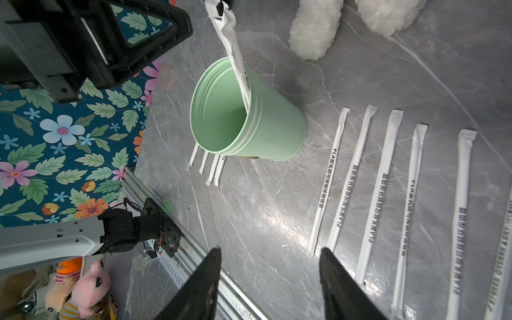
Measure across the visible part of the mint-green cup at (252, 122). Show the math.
Real span: about 18.1 cm
Endpoints: (194, 91), (299, 148)
Span in the image = sqrt((299 - 194)^2 + (148 - 91)^2) = 119 px
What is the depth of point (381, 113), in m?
0.254
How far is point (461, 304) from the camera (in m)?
0.198
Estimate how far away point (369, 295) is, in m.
0.243
